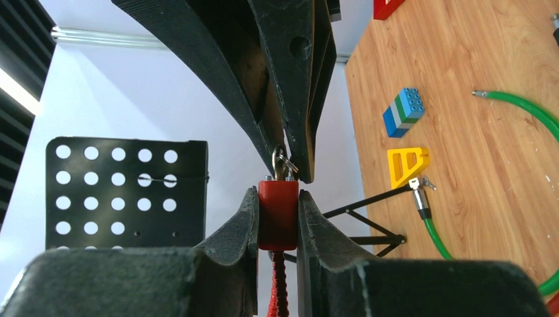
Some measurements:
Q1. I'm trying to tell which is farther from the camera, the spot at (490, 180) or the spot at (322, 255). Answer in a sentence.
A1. The spot at (490, 180) is deeper.

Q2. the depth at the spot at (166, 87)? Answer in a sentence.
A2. It's about 0.89 meters away.

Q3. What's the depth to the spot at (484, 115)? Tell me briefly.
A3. Depth: 0.43 meters.

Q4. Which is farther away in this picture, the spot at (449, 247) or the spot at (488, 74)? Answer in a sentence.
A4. The spot at (449, 247) is deeper.

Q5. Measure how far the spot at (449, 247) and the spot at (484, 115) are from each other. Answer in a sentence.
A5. It comes to 0.23 meters.

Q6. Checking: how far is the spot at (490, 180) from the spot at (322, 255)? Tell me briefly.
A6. Roughly 0.46 meters.

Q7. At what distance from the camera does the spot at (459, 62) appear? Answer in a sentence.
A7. The spot at (459, 62) sits about 0.49 meters away.

